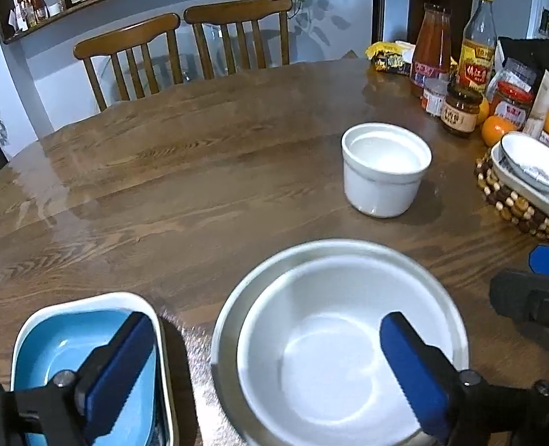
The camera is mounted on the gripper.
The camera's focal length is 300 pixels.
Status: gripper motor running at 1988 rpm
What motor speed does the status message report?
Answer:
The motor speed is reported as 1988 rpm.
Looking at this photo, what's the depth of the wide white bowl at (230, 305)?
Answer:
0.163 m.
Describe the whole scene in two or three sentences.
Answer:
A wooden table holds a large white bowl, a small white ramekin and a rectangular dish with a blue inside. Bottles, jars and a woven basket stand at the right side of the table, and two wooden chairs are behind it. Black and blue gripper parts reach into the bottom of the view.
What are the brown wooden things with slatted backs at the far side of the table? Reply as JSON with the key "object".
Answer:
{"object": "chairs"}
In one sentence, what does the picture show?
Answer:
The picture shows gripper fingers above a wooden table set with white and blue dishes, with condiment bottles and jars off to the side.
